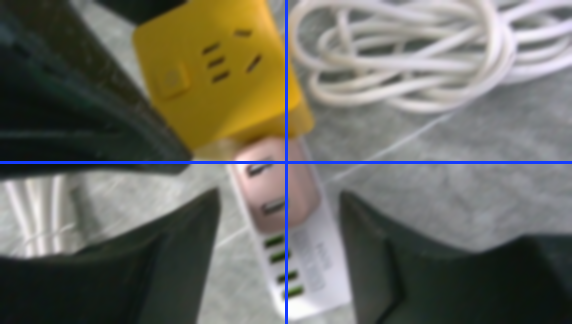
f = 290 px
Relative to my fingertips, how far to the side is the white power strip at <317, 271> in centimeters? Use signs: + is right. 2.1
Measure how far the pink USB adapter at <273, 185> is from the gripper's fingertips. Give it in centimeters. 2.8
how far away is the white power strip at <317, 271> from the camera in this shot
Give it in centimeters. 16.7
